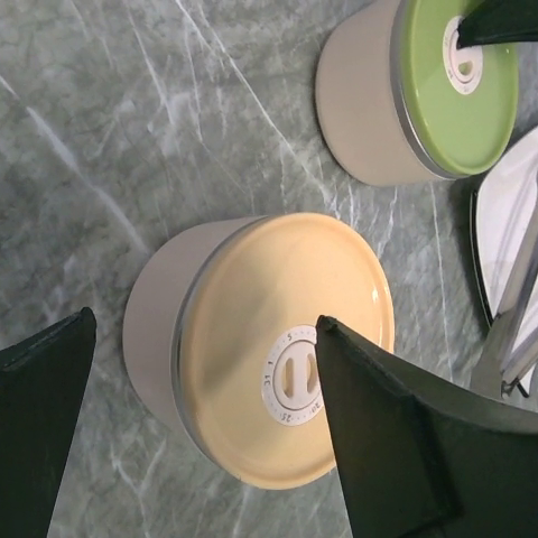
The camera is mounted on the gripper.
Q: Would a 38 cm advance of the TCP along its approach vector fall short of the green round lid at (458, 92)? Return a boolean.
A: false
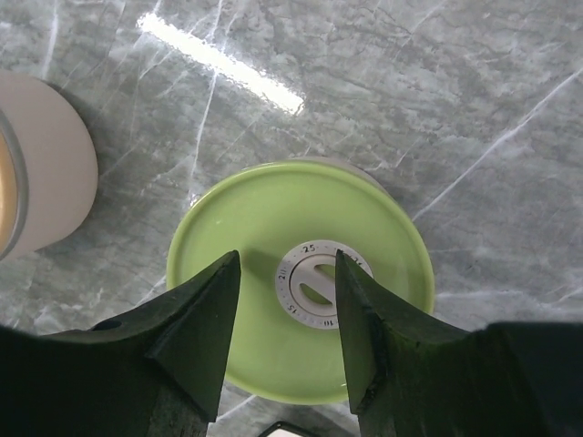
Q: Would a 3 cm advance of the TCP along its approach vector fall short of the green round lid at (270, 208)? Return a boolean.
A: false
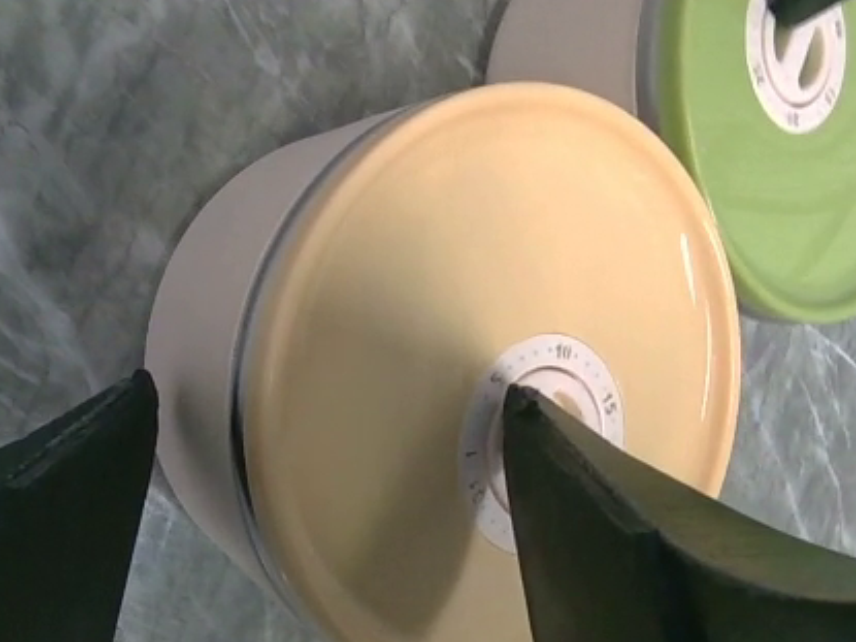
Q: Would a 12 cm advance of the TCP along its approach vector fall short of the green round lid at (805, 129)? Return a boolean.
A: false
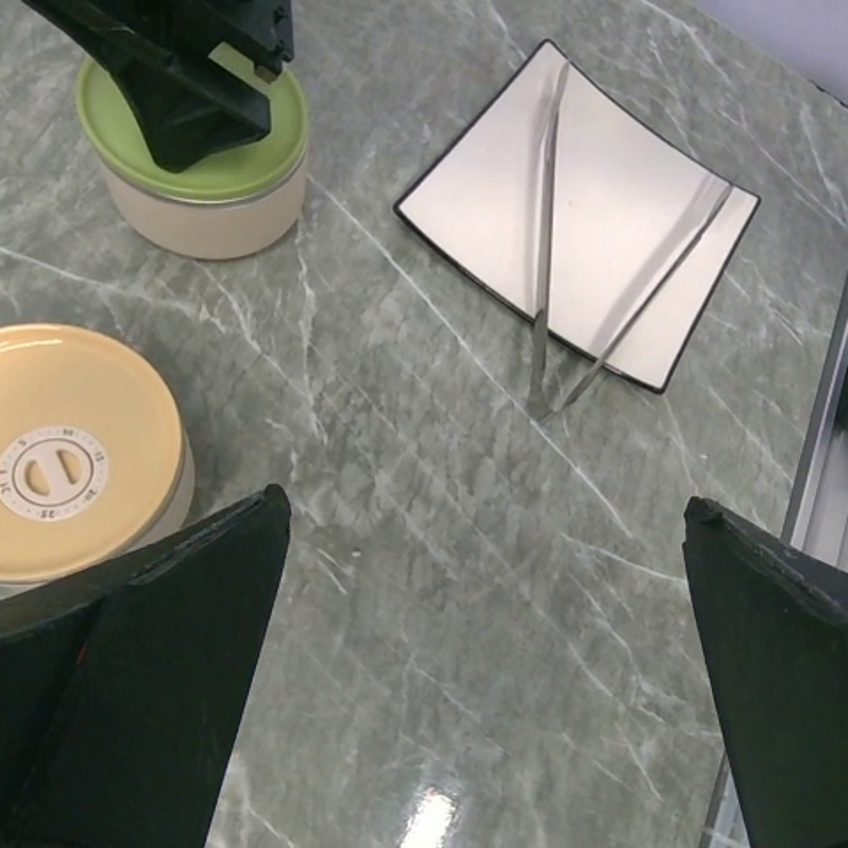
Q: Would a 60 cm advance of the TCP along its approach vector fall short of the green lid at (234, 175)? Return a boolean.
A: false
